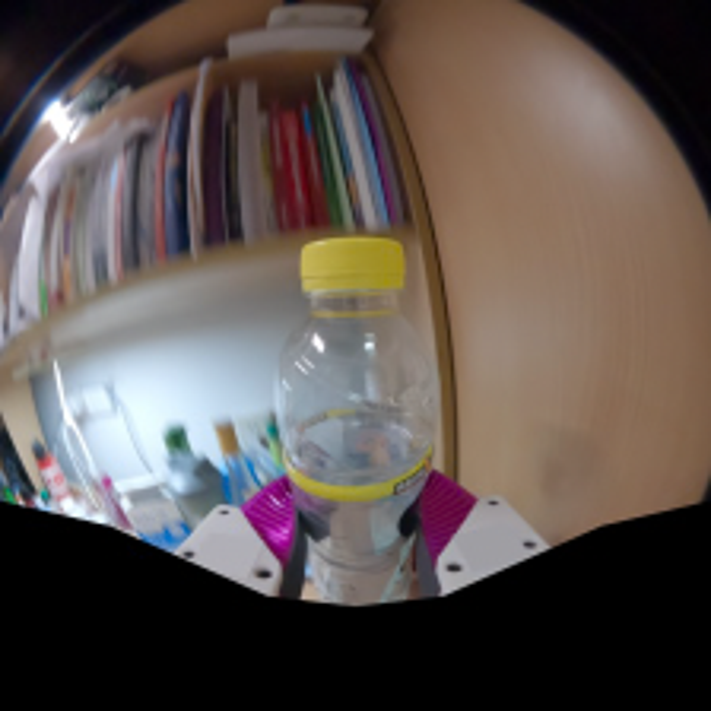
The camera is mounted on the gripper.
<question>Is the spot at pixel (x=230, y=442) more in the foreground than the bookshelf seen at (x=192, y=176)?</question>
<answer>Nope</answer>
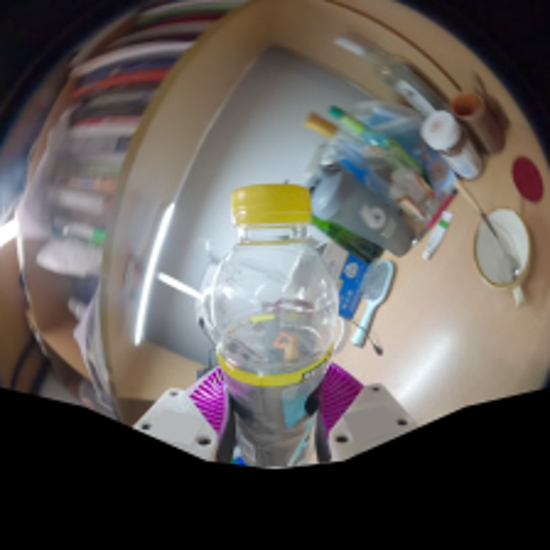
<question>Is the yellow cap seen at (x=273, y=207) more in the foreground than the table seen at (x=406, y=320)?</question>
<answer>Yep</answer>
